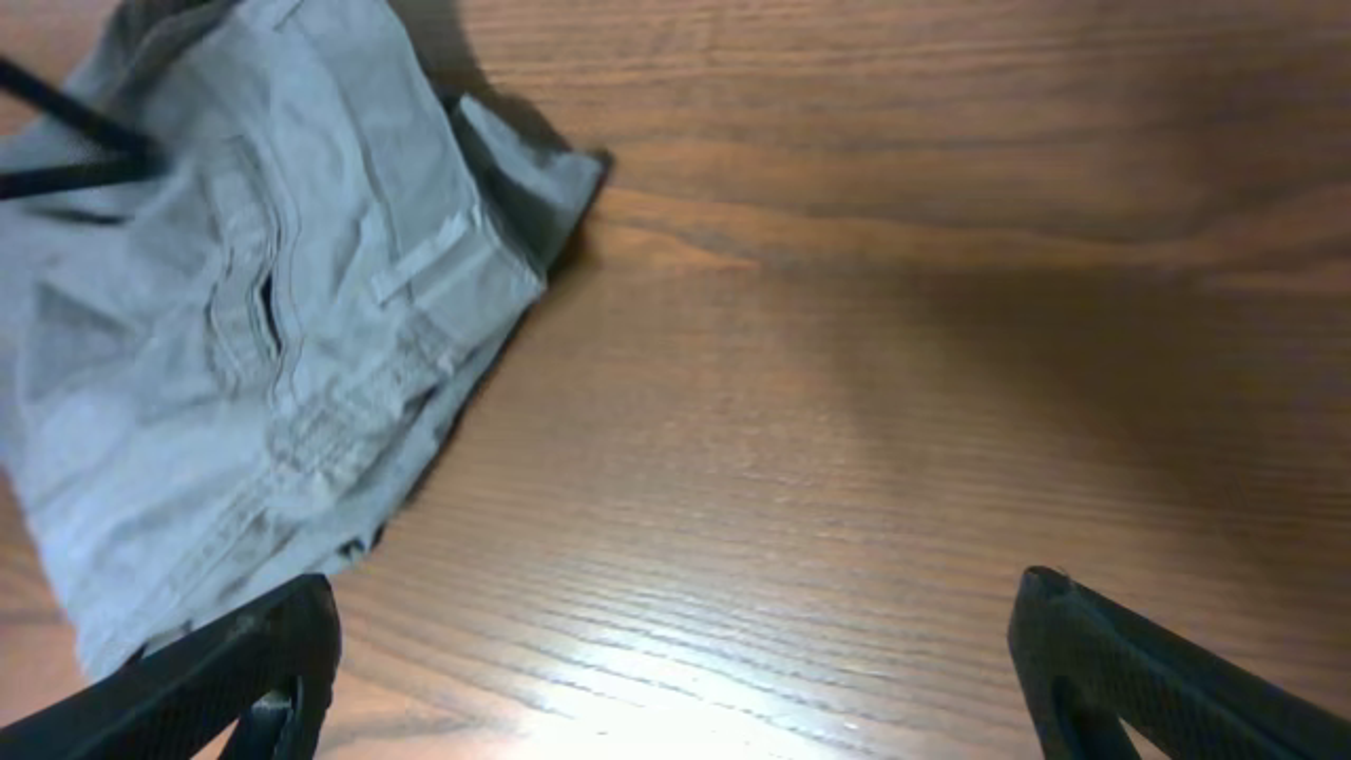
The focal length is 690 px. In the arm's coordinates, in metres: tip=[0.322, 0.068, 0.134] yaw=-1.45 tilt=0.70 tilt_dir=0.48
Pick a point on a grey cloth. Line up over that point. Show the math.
Grey cloth: at (264, 302)
Spot straight below the gripper: (793, 569)
Error right in the picture ~ -0.226 m
Error up in the picture ~ 0.109 m
Picture right, in the arm's axes = (cos(yaw), sin(yaw)) = (cos(-1.45), sin(-1.45)) = (0.121, -0.993)
Picture up, in the arm's axes = (-sin(yaw), cos(yaw)) = (0.993, 0.121)
Move = error right * picture right + error up * picture up = -0.226 * (0.121, -0.993) + 0.109 * (0.993, 0.121) = (0.081, 0.238) m
New position = tip + move = (0.322, 0.068) + (0.081, 0.238) = (0.403, 0.306) m
Distance to move = sqrt(0.081**2 + 0.238**2) = 0.251 m
Already lined up (within 0.02 m)? 0.251 >= 0.02, so no
